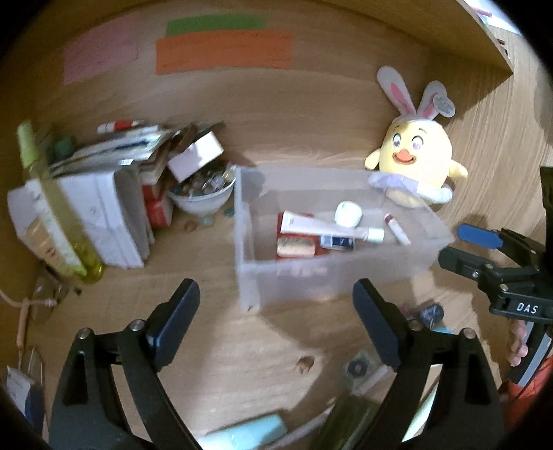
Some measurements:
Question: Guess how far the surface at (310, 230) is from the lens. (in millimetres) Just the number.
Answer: 278

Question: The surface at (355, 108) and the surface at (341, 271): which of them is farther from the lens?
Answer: surface at (355, 108)

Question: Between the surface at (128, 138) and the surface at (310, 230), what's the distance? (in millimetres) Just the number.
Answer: 259

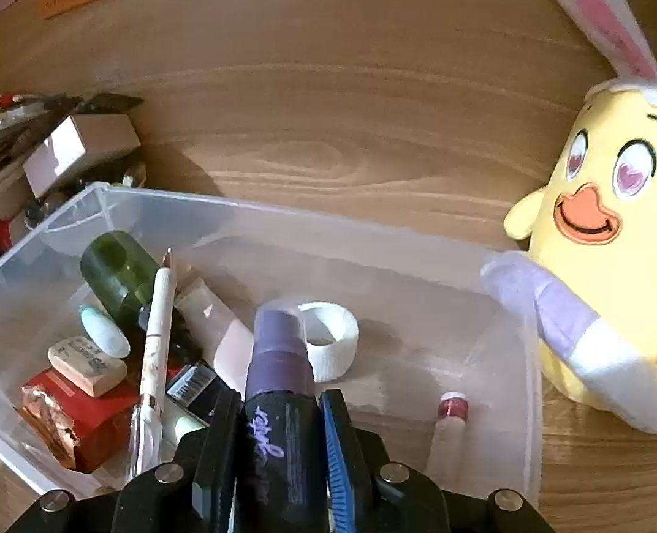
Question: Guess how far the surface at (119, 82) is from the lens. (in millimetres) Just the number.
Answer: 253

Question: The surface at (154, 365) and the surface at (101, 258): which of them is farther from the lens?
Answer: surface at (101, 258)

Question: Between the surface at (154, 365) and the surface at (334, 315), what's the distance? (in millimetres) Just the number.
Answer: 93

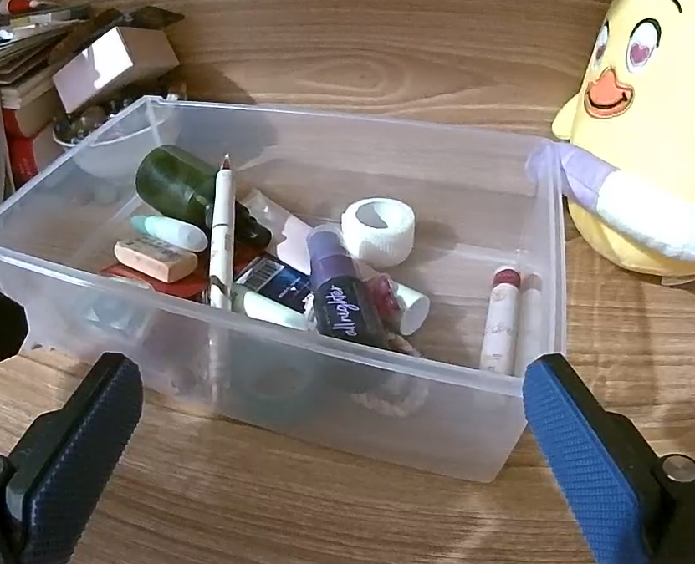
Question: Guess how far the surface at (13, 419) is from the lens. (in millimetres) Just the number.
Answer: 217

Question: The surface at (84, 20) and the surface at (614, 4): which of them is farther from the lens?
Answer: surface at (84, 20)

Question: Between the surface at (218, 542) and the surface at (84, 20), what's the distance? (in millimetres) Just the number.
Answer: 374

